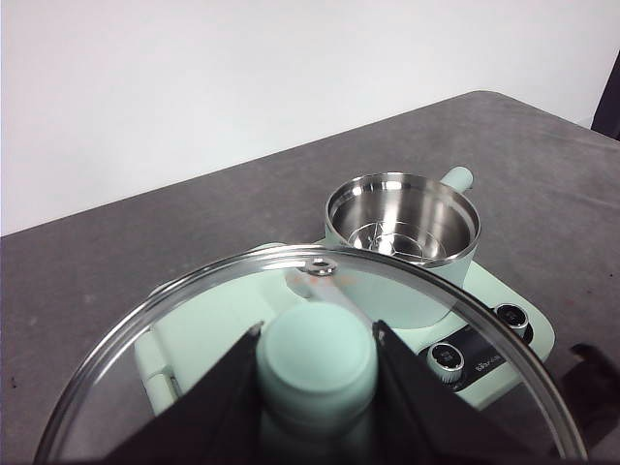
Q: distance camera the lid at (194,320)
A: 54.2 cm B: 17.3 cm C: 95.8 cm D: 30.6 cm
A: B
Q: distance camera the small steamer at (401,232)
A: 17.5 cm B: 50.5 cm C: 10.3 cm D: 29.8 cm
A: B
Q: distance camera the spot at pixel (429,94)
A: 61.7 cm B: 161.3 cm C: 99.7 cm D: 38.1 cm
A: C
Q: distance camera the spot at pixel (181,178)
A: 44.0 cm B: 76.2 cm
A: B
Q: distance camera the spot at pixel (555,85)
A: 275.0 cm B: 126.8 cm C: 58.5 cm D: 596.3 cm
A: B
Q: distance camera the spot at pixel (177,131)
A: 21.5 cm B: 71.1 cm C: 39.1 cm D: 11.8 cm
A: B
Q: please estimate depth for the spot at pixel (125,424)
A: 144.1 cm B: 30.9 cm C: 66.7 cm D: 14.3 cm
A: D
